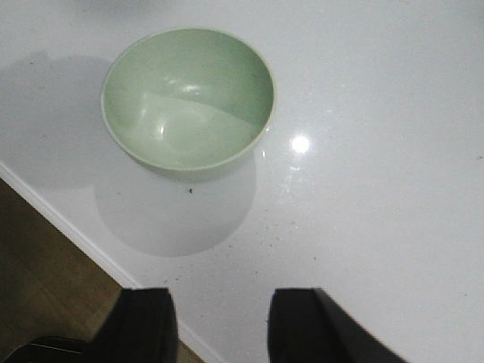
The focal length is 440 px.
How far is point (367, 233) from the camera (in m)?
0.347
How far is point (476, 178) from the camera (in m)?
0.365
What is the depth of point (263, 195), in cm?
36.2
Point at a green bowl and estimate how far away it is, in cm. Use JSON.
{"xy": [188, 94], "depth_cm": 40.1}
